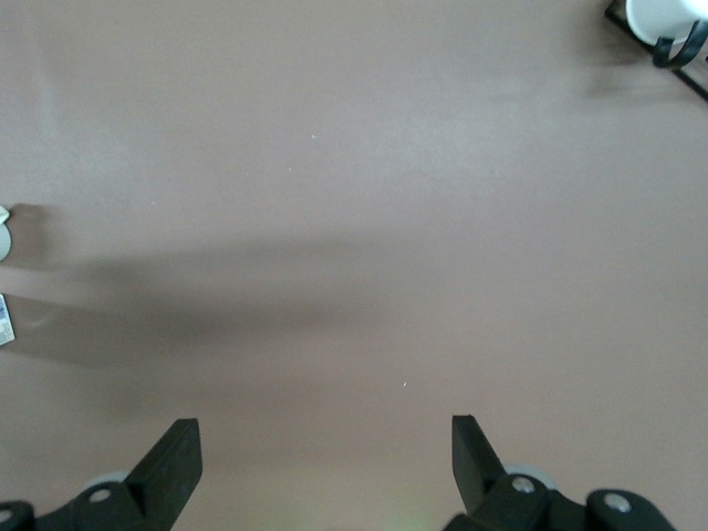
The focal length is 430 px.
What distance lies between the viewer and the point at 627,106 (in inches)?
21.46

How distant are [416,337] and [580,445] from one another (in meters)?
0.301

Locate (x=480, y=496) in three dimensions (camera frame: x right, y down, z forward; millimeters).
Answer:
(34, 64, 118)

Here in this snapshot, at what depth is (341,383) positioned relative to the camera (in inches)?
25.13

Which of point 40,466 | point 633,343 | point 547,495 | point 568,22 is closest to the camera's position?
point 547,495

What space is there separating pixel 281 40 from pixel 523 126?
334 millimetres

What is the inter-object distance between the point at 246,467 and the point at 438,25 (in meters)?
0.696

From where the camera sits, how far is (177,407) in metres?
0.659

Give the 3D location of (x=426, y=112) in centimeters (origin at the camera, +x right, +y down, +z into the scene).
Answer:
(9.1, -20.3, 55.9)

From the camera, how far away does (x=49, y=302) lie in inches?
25.04

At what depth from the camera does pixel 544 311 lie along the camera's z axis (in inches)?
23.71

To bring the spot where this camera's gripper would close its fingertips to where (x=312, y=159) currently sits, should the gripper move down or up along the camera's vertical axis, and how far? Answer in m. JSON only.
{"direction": "up", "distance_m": 0.205}

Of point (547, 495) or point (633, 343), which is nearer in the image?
point (547, 495)

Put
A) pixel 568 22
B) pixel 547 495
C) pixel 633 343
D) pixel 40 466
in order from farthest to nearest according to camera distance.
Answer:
pixel 40 466 → pixel 633 343 → pixel 568 22 → pixel 547 495

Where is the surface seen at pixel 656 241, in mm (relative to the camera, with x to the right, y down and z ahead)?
(407, -35, 576)

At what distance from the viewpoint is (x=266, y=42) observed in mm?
552

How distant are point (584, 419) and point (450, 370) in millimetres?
215

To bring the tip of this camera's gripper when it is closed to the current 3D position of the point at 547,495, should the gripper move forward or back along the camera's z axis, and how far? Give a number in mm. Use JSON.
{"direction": "back", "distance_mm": 63}

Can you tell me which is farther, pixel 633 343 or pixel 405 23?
pixel 633 343

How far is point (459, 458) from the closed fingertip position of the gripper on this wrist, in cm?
5.0

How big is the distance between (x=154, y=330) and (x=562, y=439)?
2.080ft

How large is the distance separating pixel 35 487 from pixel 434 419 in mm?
660

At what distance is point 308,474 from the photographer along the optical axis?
26.40 inches

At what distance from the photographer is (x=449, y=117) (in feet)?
1.835

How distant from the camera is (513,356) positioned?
0.617 metres

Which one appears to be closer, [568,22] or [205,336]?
[568,22]

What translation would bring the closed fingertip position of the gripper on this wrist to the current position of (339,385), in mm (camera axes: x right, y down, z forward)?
(-16, 117, 475)
